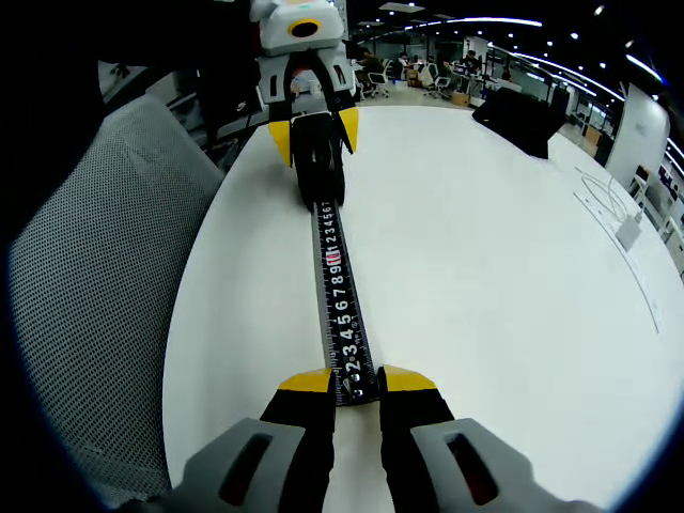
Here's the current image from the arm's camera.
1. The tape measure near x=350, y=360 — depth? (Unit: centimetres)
12.1
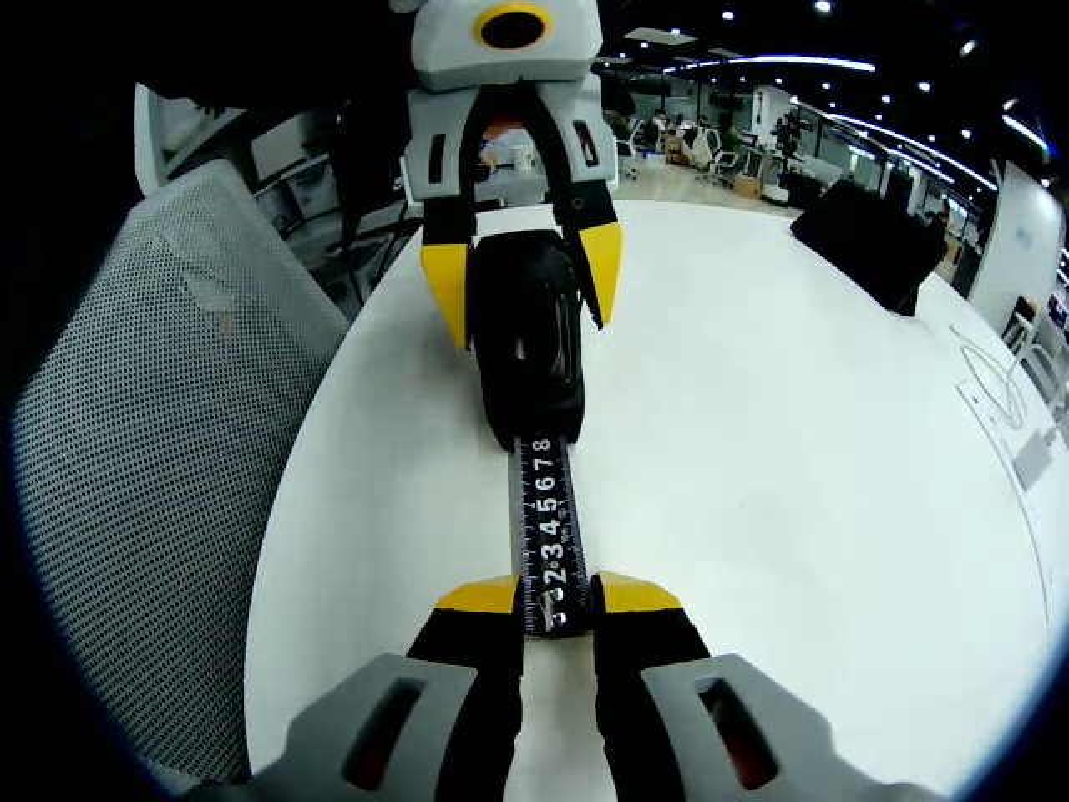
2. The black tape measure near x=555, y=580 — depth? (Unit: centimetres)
11.6
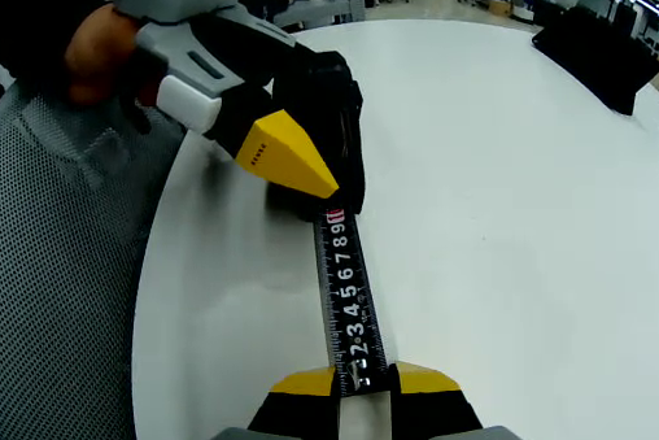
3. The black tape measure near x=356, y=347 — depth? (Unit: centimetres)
11.9
